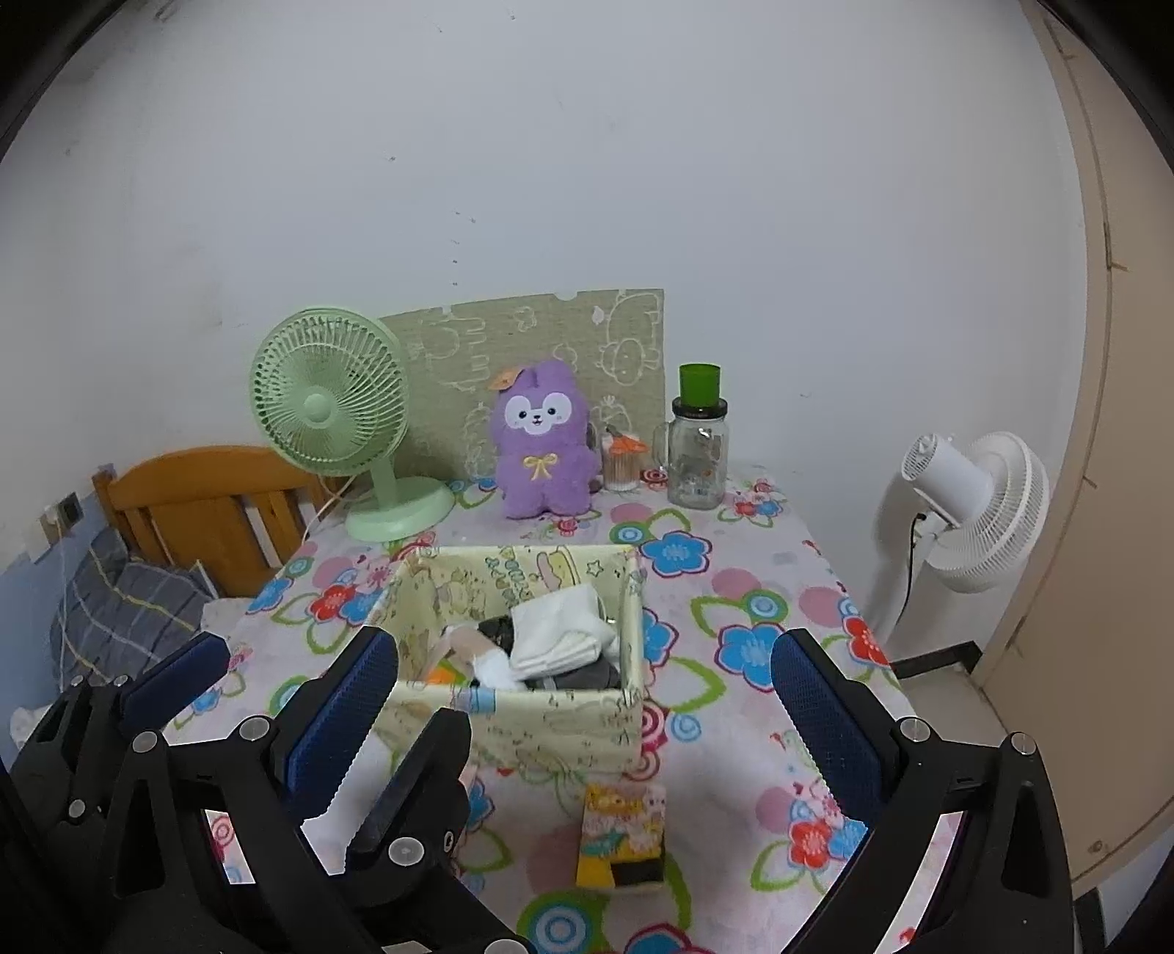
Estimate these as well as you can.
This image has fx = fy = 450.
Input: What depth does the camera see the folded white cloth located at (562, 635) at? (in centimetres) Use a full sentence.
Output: From the lens, the folded white cloth located at (562, 635) is about 30 cm away.
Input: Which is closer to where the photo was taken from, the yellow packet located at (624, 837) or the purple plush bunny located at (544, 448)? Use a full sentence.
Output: Between the yellow packet located at (624, 837) and the purple plush bunny located at (544, 448), the one more in the foreground is the yellow packet.
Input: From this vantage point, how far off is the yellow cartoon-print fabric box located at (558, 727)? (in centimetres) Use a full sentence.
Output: The estimated depth of the yellow cartoon-print fabric box located at (558, 727) from the camera is 25 cm.
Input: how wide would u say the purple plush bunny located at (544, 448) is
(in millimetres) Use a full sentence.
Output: The purple plush bunny located at (544, 448) is approximately 128 mm in width.
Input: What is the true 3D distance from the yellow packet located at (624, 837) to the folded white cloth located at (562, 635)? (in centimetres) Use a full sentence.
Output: The Euclidean distance from the yellow packet located at (624, 837) to the folded white cloth located at (562, 635) measures 14 cm.
